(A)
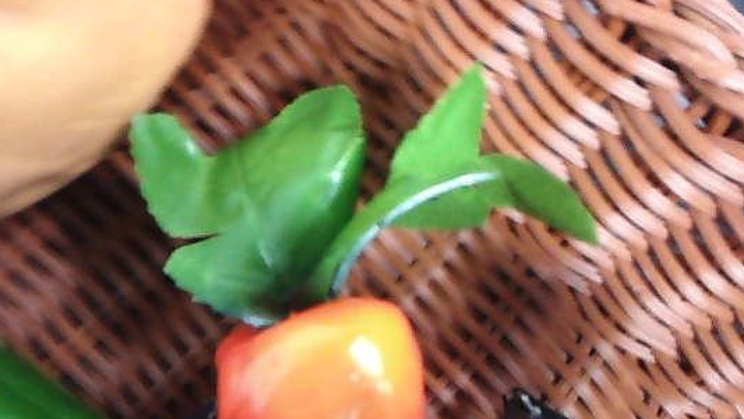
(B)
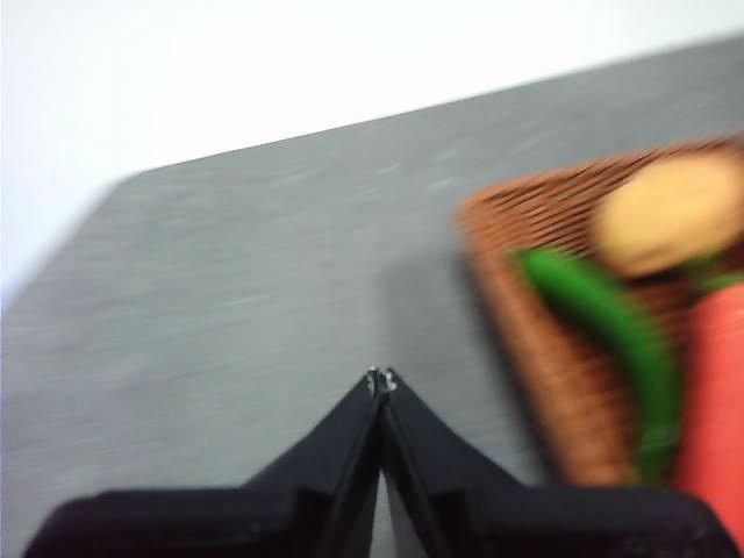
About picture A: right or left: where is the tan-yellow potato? left
